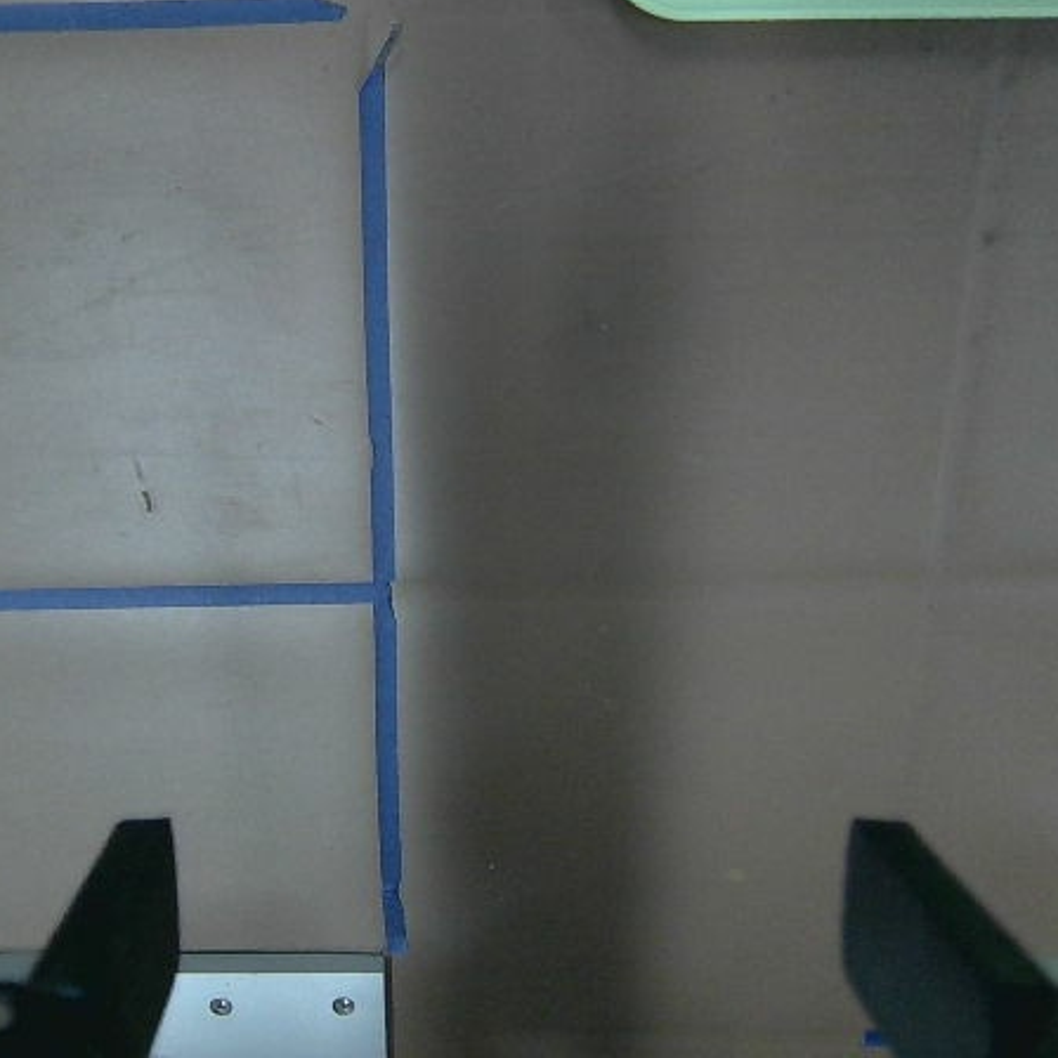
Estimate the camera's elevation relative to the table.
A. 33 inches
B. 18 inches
B.
